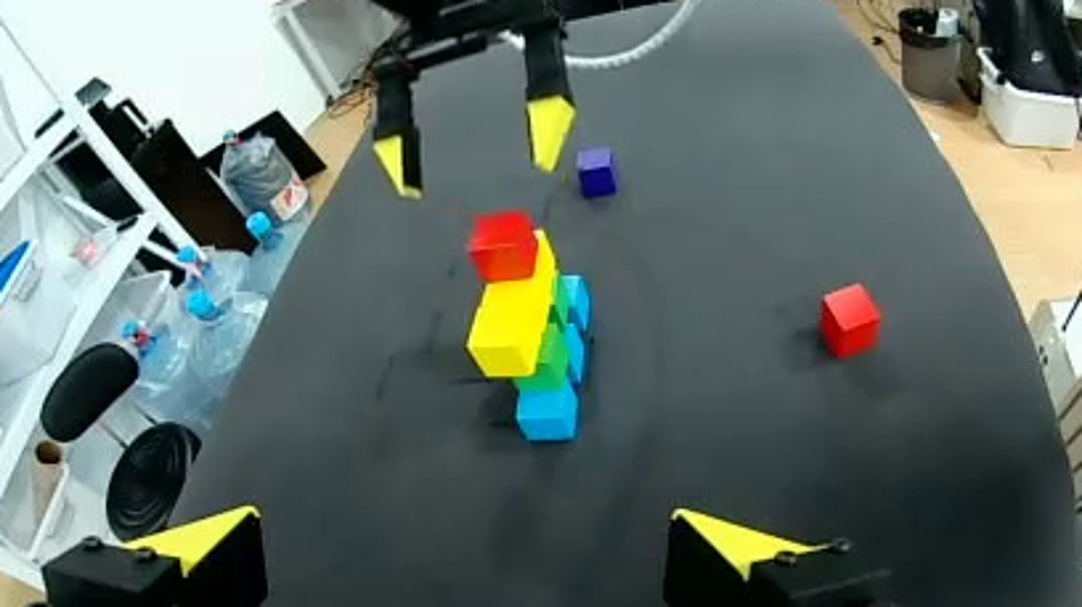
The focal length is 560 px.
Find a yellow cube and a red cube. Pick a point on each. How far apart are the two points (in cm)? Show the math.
Yellow cube: pixel (507, 327), depth ≈ 30.7 cm
Red cube: pixel (502, 242), depth ≈ 31.0 cm
Offset across the image ≈ 4.7 cm
Depth offset = 31.0 - 30.7 = 0.3 cm
Straight-line distance = √(offset across the image² + depth offset²) = √(4.7² + 0.3²) = 4.7 cm
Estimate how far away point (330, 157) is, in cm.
252.4
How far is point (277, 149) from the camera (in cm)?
208.3
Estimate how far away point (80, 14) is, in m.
1.63
